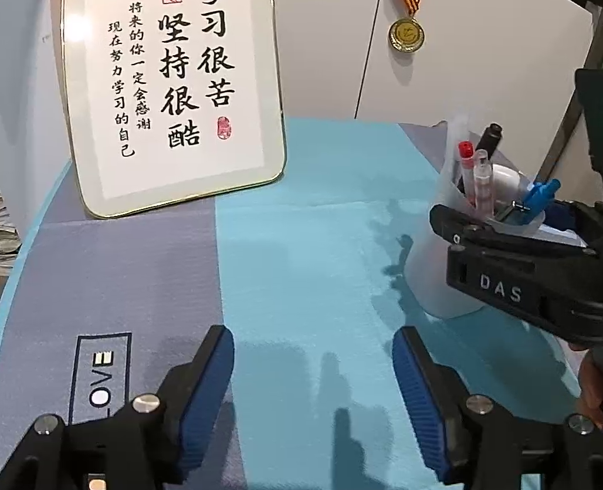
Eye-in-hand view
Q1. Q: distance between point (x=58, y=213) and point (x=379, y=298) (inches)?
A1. 11.3in

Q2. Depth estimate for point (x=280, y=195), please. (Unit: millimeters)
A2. 326mm

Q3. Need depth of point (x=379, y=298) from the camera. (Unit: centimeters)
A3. 25.2cm

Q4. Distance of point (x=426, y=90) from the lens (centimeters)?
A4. 62.1cm

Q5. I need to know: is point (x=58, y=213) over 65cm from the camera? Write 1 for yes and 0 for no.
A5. 0

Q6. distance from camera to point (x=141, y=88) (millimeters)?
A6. 256mm

